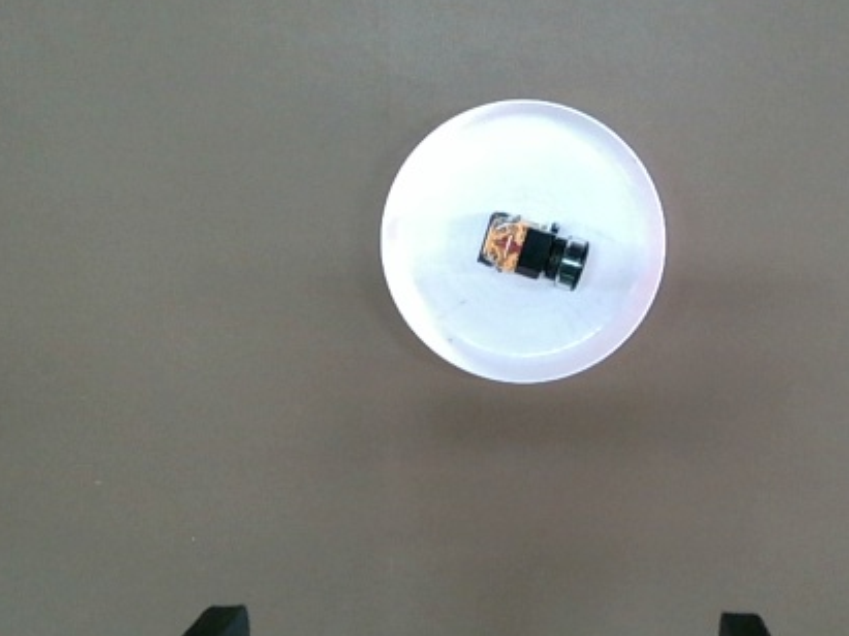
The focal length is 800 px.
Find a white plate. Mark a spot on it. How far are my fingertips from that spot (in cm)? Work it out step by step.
Where the fingertips would meet: pixel (491, 633), depth ≈ 16.4 cm
White plate: pixel (536, 162), depth ≈ 52.0 cm
Forward = object depth − fingertip depth = 52.0 − 16.4 = 35.6 cm
Right of the fingertips ≈ 0.6 cm
Down from the fingertips ≈ -17.7 cm
Total distance = √(forward² + right² + down²) = √(35.6² + 0.6² + (-17.7)²) = 39.8 cm
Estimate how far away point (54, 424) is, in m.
0.568
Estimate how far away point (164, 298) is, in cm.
54.5
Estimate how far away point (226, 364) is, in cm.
55.8
